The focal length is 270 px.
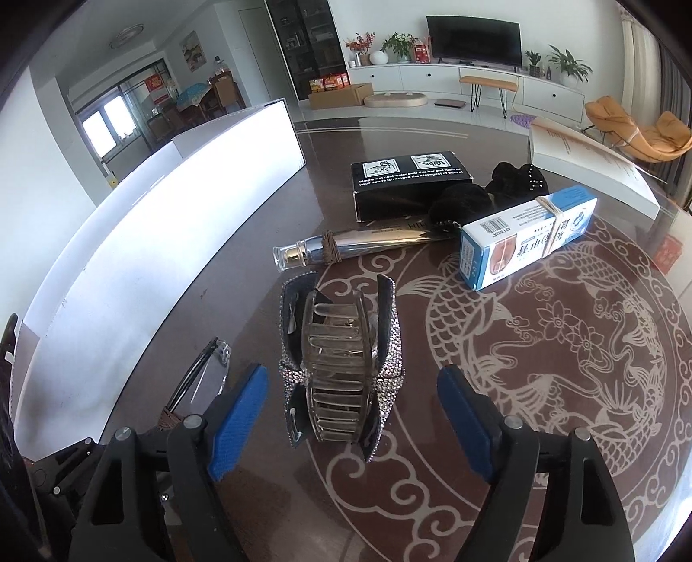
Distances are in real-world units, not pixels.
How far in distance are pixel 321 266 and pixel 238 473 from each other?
0.535 ft

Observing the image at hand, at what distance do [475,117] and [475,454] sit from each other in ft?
7.702

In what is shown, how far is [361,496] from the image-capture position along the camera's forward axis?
0.110m

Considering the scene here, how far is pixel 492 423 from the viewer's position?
0.070m

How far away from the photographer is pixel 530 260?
163 mm

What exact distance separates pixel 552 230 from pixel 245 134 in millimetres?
299

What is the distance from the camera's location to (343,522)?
0.102 m

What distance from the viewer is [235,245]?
25.6cm

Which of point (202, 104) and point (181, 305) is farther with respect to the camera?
point (202, 104)

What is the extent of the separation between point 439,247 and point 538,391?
12.8cm

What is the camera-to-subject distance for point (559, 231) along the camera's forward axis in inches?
5.95

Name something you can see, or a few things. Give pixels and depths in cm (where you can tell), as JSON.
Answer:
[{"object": "silver pump bottle", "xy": [355, 248], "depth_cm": 19.6}, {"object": "white book", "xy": [593, 164]}, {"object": "black box", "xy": [406, 182], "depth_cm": 20.0}, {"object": "blue-white carton", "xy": [527, 235], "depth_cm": 14.0}, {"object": "black scrunchie", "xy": [497, 190], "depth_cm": 17.8}]

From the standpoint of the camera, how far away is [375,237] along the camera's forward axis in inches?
7.72

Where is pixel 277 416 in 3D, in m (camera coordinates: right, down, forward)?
(-0.044, 0.073, 0.146)

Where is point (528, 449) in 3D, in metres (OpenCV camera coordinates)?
(0.052, 0.045, 0.055)

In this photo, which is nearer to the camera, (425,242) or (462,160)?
(425,242)

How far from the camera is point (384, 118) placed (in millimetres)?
404

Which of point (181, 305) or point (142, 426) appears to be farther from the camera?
point (181, 305)
